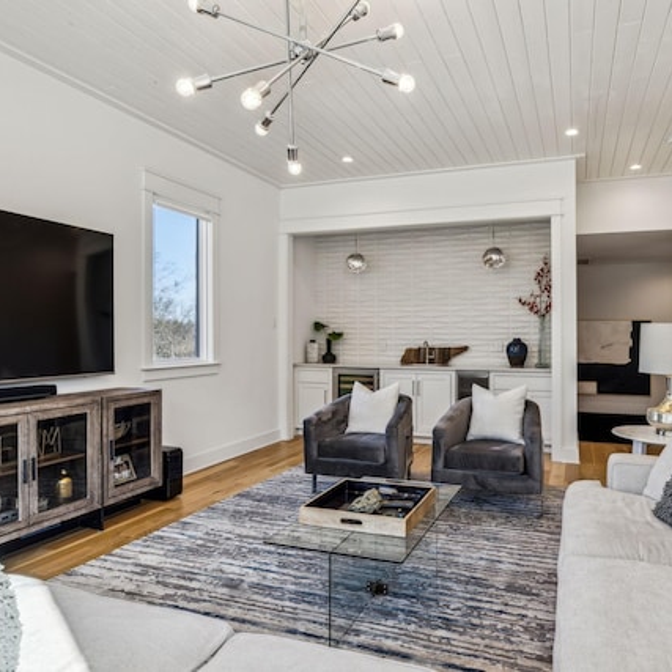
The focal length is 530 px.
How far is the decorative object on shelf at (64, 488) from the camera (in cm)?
306.4
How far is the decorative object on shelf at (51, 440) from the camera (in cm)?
299.2
